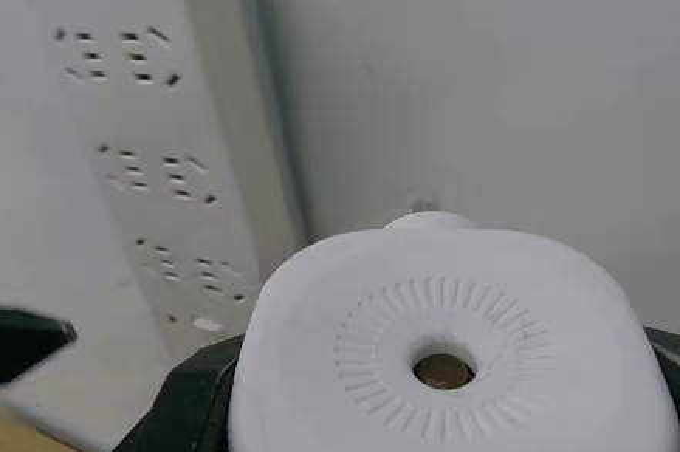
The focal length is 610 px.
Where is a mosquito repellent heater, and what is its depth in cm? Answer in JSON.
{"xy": [456, 429], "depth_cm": 6.9}
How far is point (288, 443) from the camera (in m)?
0.066
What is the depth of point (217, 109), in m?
0.186
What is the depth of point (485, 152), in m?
0.182
